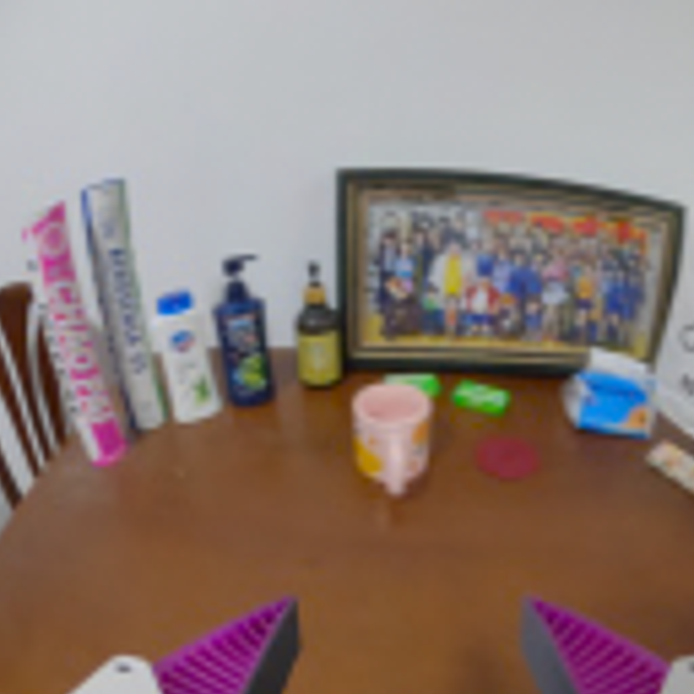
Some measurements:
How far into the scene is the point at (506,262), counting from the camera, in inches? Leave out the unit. 30.2
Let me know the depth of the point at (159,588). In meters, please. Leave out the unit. 0.453
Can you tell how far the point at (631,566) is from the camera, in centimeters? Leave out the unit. 42.6
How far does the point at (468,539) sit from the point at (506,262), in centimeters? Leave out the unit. 47.5
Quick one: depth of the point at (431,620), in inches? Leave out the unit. 15.9
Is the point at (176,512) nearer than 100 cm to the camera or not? Yes
